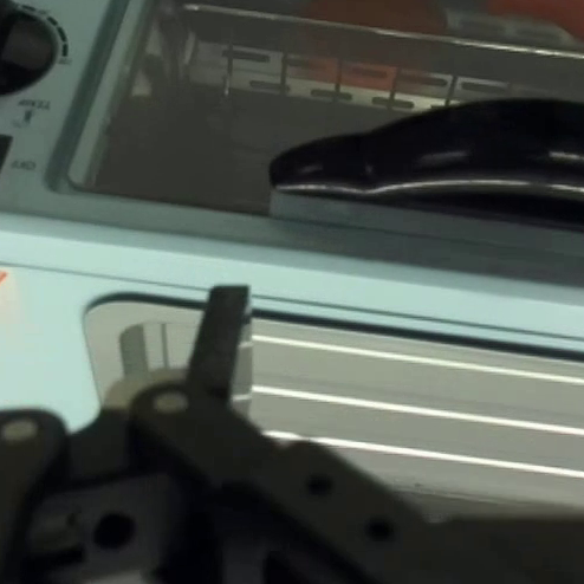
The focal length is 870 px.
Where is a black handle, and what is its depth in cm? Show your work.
Pixel: (558, 163)
Endpoints: (535, 223), (552, 101)
Span in pixels = sqrt((552 - 535)^2 + (223 - 101)^2) = 123 px
True span ≈ 3.1 cm
Depth = focal length * true span / span in pixels = 870 * 3.1 / 123 = 21.9 cm
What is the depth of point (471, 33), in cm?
29.3
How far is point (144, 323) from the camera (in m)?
0.24
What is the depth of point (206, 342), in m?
0.13
